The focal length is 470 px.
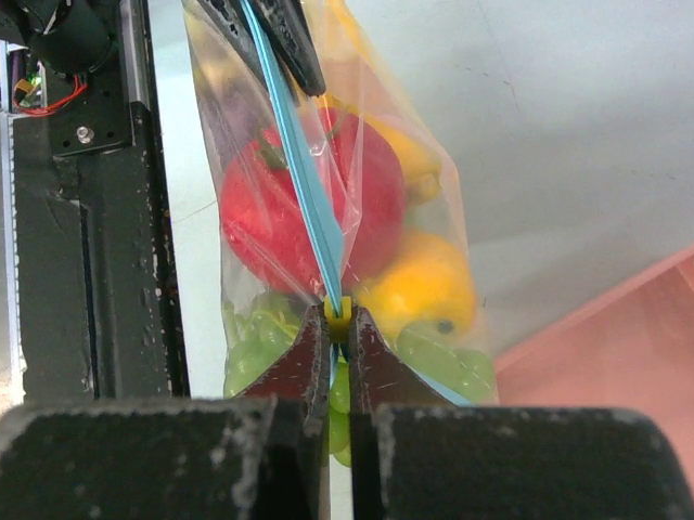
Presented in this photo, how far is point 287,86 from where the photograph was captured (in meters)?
0.127

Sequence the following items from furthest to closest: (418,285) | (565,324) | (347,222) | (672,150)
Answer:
(672,150) > (565,324) > (418,285) > (347,222)

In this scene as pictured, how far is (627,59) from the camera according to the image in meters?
0.407

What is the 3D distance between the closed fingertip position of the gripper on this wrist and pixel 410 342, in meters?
0.033

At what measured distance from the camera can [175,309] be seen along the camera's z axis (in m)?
0.390

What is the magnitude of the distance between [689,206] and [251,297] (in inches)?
14.95

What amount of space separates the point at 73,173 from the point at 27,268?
88mm

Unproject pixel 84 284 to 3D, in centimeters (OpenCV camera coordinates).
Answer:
(-21.8, 2.0, 38.3)

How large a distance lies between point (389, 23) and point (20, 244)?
0.377 metres

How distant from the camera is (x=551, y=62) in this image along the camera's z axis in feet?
1.342

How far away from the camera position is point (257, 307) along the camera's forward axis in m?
0.181

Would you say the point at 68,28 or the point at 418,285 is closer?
the point at 418,285

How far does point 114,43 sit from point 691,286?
53.0cm

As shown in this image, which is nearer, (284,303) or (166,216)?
(284,303)

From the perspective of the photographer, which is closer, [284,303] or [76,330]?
[284,303]

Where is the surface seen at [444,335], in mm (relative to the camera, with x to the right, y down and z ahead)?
(37, 29, 180)

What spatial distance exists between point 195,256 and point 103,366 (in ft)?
0.374

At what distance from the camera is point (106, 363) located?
371 millimetres

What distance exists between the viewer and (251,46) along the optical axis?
0.391 ft

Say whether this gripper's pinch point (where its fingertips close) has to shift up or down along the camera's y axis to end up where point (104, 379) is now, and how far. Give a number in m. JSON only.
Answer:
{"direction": "down", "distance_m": 0.078}

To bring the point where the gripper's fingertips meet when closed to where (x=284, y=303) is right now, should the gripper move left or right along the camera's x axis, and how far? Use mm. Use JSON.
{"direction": "left", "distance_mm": 22}

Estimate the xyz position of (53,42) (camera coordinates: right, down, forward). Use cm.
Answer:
(-23.2, -17.2, 36.4)

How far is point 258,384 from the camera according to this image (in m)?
0.085

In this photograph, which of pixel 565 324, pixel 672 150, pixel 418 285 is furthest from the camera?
pixel 672 150

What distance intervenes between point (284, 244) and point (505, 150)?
0.290 meters

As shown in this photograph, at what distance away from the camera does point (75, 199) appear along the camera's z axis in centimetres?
39.5

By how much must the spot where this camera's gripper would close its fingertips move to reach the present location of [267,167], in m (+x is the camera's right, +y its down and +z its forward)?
(-0.027, -0.050, 0.015)
